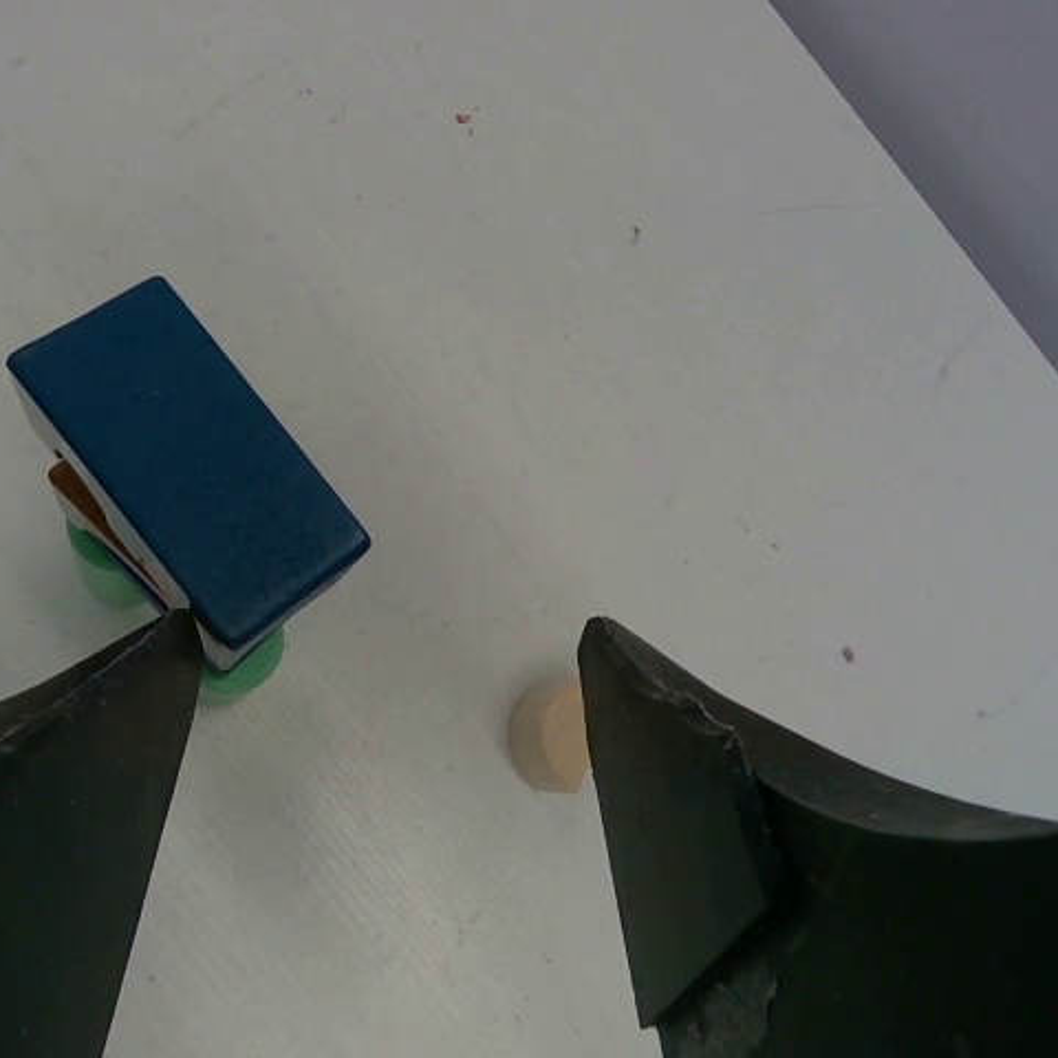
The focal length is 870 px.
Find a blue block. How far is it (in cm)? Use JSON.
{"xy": [206, 486], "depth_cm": 13.8}
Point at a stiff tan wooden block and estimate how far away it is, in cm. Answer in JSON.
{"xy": [547, 743], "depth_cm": 29.1}
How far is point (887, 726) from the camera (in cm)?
36.6
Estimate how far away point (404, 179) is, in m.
0.359
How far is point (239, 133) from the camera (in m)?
0.342
